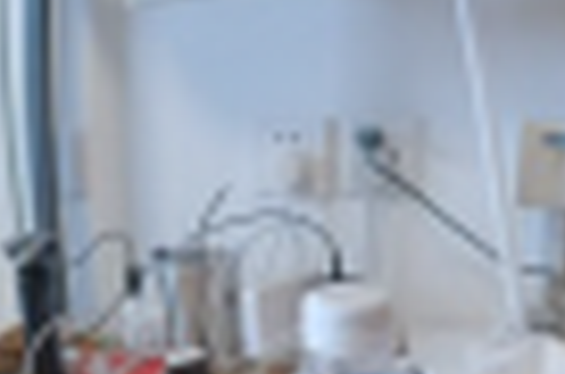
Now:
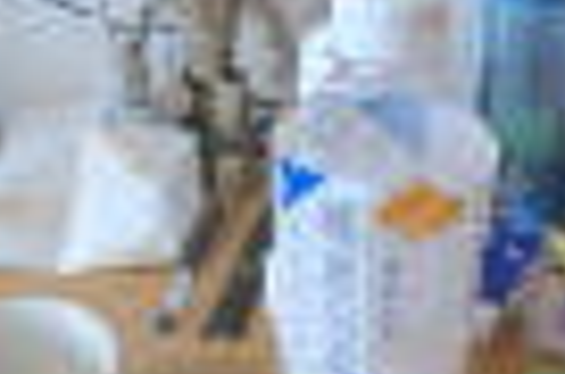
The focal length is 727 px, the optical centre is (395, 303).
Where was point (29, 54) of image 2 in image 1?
[417, 282]
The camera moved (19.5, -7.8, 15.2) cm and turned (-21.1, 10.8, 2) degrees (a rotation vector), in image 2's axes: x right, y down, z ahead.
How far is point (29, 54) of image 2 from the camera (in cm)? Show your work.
Same point in image 1: (417, 282)
Lens distortion: too large to triangulate
Estimated depth ~ 54.5 cm
